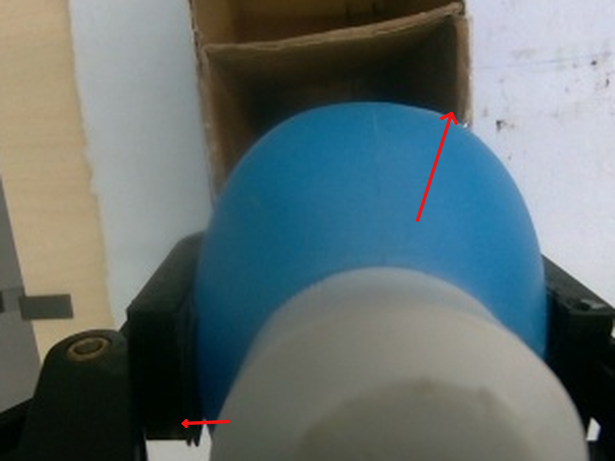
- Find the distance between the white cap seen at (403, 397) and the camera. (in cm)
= 4.8
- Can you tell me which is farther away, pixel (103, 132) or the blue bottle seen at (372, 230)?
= pixel (103, 132)
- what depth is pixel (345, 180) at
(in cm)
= 7.4
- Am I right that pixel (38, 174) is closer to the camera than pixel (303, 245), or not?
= no
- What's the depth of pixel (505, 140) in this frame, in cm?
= 32.9
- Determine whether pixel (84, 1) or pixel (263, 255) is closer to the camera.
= pixel (263, 255)
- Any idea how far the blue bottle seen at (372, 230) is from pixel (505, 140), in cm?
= 29.8
